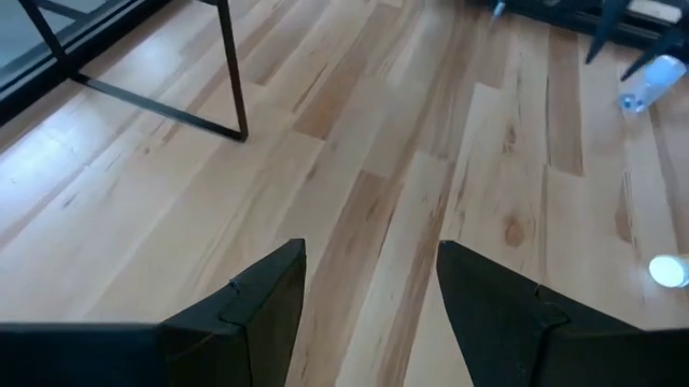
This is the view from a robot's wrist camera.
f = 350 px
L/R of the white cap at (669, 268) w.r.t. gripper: right
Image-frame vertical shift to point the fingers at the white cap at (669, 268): down
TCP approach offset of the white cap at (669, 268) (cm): 17.5
